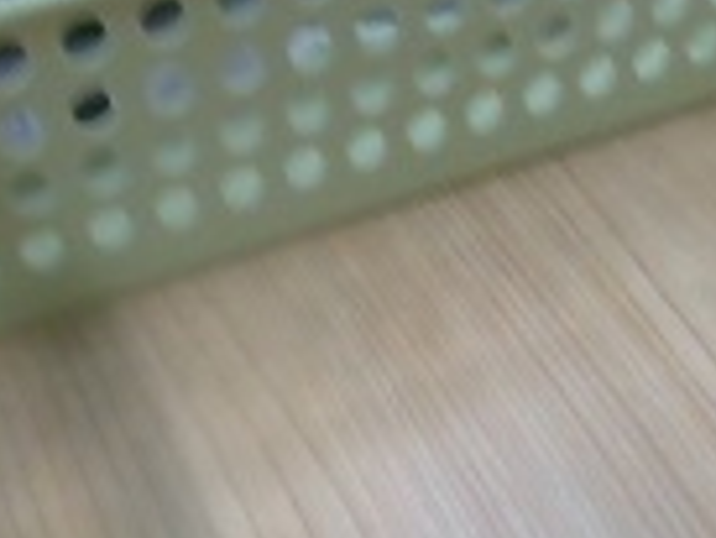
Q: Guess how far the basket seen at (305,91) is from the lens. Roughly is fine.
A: Around 0.24 meters.
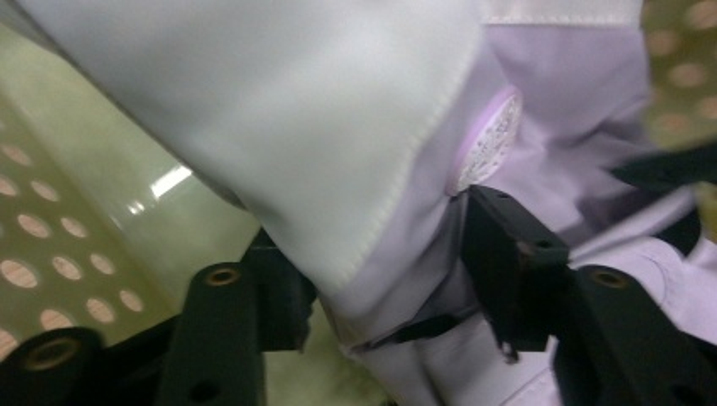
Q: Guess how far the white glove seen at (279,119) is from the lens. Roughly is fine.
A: Around 0.06 meters.
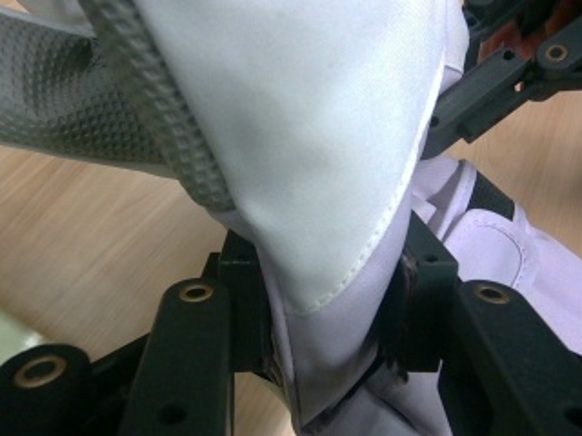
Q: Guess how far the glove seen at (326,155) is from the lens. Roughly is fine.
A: Around 0.06 meters.
